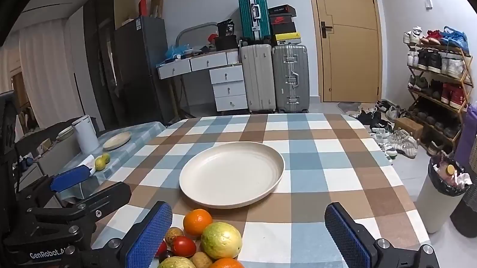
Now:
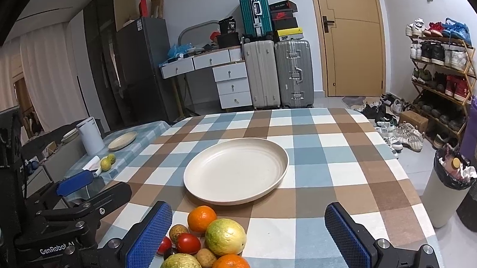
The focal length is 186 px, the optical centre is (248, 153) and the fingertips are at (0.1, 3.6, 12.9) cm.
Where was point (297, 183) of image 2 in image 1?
[293, 188]
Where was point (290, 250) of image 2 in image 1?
[285, 255]
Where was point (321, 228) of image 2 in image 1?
[318, 232]
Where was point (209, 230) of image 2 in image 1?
[206, 234]
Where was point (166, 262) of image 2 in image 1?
[161, 265]
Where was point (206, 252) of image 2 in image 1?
[201, 256]
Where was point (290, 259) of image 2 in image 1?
[285, 263]
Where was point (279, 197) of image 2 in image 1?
[274, 201]
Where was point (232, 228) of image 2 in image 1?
[228, 232]
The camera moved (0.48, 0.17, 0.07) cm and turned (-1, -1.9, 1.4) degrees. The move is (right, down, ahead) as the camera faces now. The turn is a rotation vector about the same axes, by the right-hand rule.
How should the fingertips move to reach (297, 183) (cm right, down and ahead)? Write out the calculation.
Same point in image 1: (293, 188)
Lens distortion: small
Without the rotation = (293, 188) rotated by (1, 1.9, -1.4) degrees = (300, 184)
Shift in x = 300 − 297 = 3 px, too small to triangulate
Depth by eye ≈ 34.2 cm
Right of the camera ≈ 9.4 cm
Down from the camera ≈ 5.8 cm
From the fingertips = (right, down, depth) − fingertips = (9.4, 5.8, 34.2) − (0.1, 3.6, 12.9) = (9.3, 2.2, 21.3) cm
Between the fingers? no
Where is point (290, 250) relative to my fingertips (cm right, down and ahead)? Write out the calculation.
Same point in image 1: (285, 255)
Lens distortion: too large to triangulate
Depth by eye ≈ 22.5 cm
Right of the camera ≈ 5.8 cm
Down from the camera ≈ 13.4 cm
From the fingertips = (right, down, depth) − fingertips = (5.8, 13.4, 22.5) − (0.1, 3.6, 12.9) = (5.7, 9.8, 9.6) cm
Between the fingers? no
